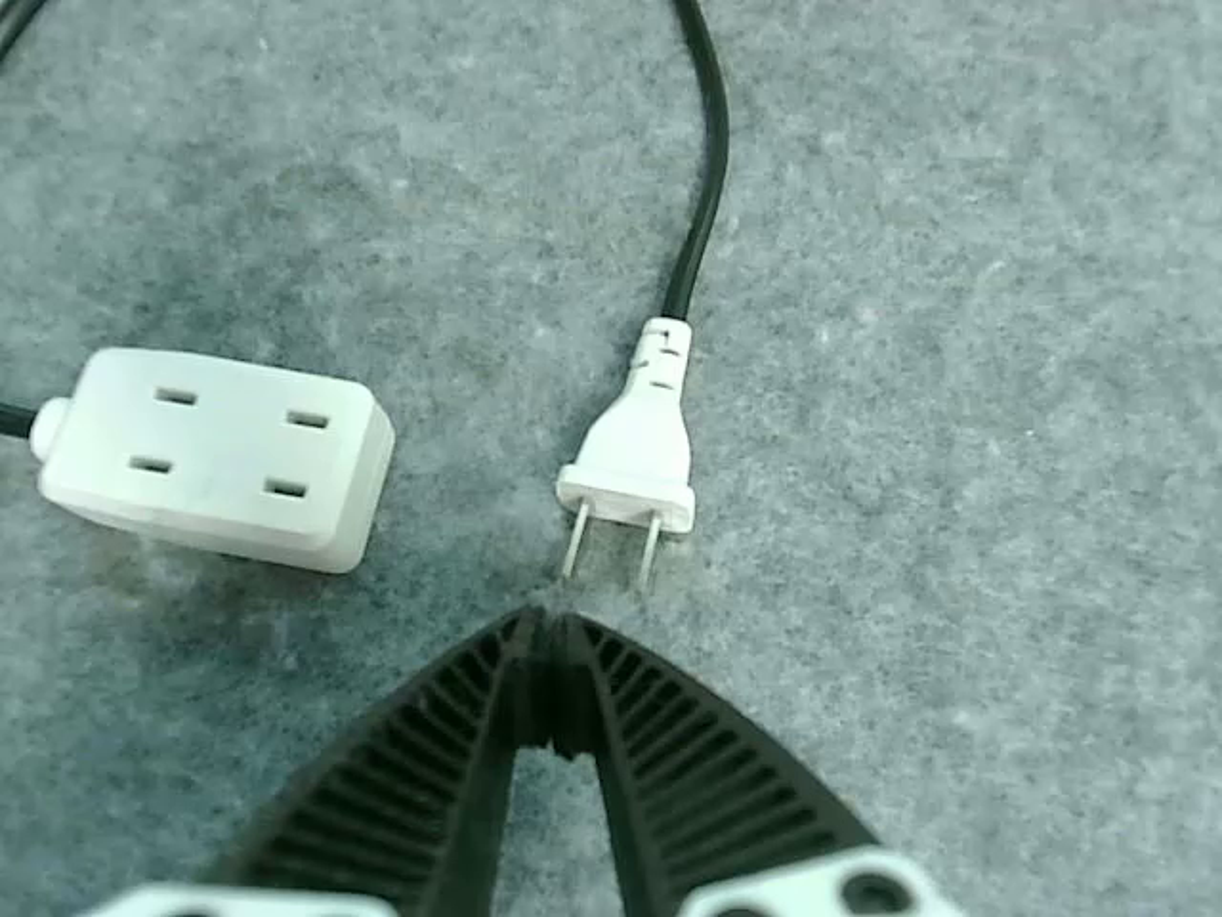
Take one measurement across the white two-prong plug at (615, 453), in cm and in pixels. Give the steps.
Physical size ~ 1.9 cm
Edges: (576, 455), (689, 452)
Apparent size = sqrt((689 - 576)**2 + (455 - 452)**2) = 113 px
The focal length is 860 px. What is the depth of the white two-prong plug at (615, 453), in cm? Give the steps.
Distance = focal length * physical size / apparent size = 860 * 1.9 / 113 = 14.5 cm
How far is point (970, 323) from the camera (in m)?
0.170
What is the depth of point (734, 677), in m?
0.147
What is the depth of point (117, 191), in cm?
17.2
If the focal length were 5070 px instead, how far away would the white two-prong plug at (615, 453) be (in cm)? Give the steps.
Distance = focal length * physical size / apparent size = 5070 * 1.9 / 113 = 85.2 cm
